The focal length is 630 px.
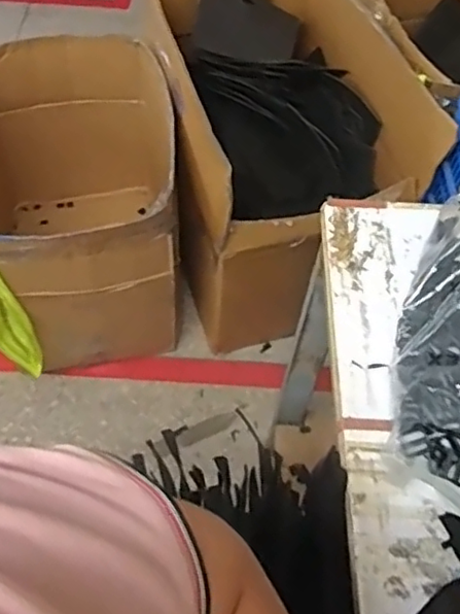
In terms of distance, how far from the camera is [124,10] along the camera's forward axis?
1976 millimetres

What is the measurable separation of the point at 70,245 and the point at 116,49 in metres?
0.534

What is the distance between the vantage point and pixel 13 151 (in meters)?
1.408

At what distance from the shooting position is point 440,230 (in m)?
0.666

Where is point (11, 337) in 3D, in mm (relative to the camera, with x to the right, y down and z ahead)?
(-402, 51, 1148)

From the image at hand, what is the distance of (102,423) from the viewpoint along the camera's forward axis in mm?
1325

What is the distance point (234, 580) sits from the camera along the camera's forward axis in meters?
0.342

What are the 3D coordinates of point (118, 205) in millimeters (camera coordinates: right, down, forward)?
(-292, -270, 1605)

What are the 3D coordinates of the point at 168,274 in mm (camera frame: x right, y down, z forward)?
(-113, -63, 1133)

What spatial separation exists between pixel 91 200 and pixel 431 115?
884mm

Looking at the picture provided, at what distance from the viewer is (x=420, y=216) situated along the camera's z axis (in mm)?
711

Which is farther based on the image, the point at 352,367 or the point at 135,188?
the point at 135,188

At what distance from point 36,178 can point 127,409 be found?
60.3 centimetres

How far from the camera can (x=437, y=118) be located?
3.474 ft

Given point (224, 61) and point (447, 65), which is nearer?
point (224, 61)

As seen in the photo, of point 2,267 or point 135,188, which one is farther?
point 135,188

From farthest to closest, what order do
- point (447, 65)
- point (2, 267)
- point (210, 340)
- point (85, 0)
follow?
point (85, 0)
point (447, 65)
point (210, 340)
point (2, 267)

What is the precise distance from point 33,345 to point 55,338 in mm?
75

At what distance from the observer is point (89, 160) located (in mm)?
1496

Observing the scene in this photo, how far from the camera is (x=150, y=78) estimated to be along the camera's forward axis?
1.367 metres

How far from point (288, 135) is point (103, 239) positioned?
485 mm

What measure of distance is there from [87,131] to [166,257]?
0.524 metres

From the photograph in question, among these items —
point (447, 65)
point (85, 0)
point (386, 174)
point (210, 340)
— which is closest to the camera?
point (386, 174)
